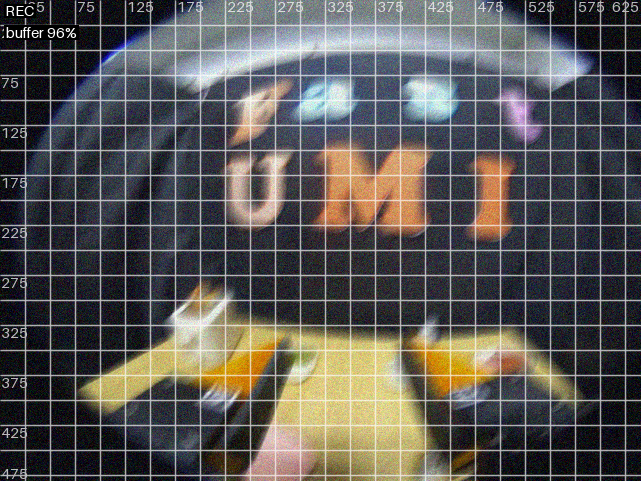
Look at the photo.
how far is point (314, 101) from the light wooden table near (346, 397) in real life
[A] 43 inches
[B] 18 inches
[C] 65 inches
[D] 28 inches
A
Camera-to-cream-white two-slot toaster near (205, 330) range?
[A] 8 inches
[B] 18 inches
B
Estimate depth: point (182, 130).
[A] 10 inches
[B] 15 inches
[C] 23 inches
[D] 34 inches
D
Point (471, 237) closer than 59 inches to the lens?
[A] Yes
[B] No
A
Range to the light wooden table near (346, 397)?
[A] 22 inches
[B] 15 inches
B
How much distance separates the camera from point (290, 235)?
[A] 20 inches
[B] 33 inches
B
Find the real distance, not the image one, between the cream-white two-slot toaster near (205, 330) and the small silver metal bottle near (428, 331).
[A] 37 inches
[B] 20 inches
B
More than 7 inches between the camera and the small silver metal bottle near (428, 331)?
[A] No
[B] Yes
B
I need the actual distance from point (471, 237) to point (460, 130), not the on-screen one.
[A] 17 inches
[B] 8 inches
A
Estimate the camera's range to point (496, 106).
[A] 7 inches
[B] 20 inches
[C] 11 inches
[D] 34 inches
B
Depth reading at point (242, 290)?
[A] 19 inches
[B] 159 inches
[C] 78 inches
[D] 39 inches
D
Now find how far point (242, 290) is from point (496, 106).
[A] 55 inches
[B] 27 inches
A
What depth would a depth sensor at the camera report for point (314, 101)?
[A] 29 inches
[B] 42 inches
A
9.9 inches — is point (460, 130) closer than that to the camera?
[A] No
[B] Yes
A
